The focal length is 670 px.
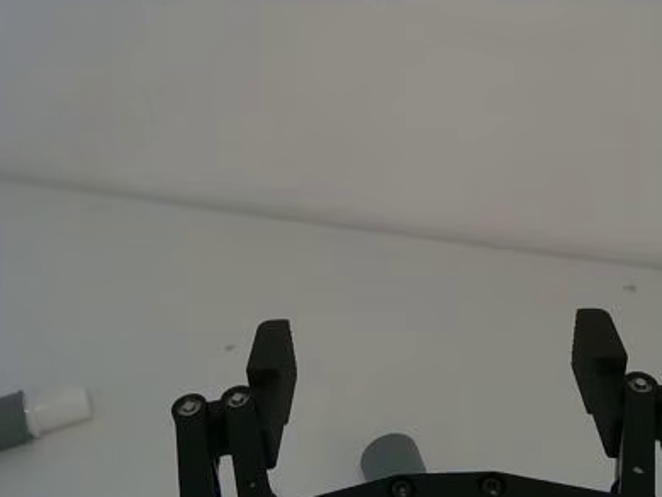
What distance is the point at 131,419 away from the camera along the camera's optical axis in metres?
0.363

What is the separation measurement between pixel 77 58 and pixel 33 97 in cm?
6.0

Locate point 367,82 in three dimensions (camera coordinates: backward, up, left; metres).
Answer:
(-0.469, 0.119, -0.026)

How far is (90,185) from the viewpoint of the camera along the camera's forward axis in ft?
1.946

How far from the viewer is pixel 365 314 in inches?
16.79

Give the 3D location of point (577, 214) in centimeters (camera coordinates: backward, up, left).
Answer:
(-48.1, 2.5, -18.4)

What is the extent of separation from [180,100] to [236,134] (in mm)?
49

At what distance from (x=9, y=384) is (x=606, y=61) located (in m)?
0.407

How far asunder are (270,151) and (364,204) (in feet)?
0.274

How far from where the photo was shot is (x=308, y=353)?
15.66 inches

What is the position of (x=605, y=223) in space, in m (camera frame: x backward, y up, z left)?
(-0.479, 0.019, -0.204)

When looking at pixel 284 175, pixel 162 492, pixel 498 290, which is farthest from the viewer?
pixel 284 175

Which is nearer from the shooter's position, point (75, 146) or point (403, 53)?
point (403, 53)

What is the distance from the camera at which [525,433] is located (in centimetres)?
33.4

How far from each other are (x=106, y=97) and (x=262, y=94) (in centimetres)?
13.1

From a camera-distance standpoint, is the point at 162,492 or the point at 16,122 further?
the point at 16,122

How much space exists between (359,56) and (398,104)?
44 millimetres

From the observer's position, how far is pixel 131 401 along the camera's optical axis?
374 millimetres

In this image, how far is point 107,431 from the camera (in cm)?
35.6

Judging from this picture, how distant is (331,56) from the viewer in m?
0.466

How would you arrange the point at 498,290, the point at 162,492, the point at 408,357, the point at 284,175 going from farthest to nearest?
1. the point at 284,175
2. the point at 498,290
3. the point at 408,357
4. the point at 162,492

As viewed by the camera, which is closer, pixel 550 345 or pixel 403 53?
pixel 550 345

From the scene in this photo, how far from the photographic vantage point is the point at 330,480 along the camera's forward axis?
0.317 meters
